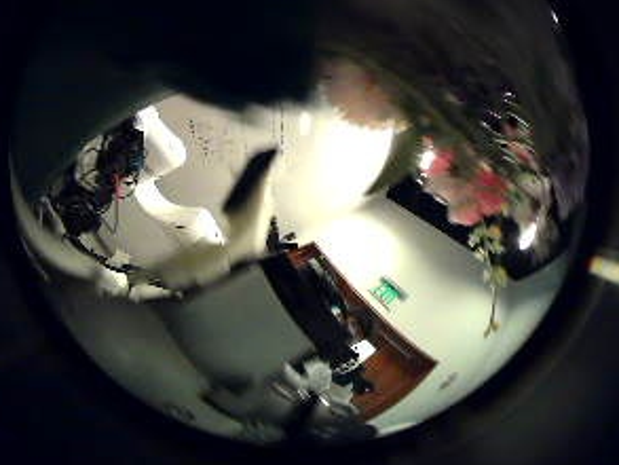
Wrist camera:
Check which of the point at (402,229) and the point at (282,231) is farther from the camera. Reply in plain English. It's the point at (402,229).
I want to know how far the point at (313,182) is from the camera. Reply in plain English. It's roughly 1.45 metres from the lens.
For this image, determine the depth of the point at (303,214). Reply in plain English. Somewhere near 1.67 metres.
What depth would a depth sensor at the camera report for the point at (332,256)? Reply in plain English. Depth: 1.79 metres.
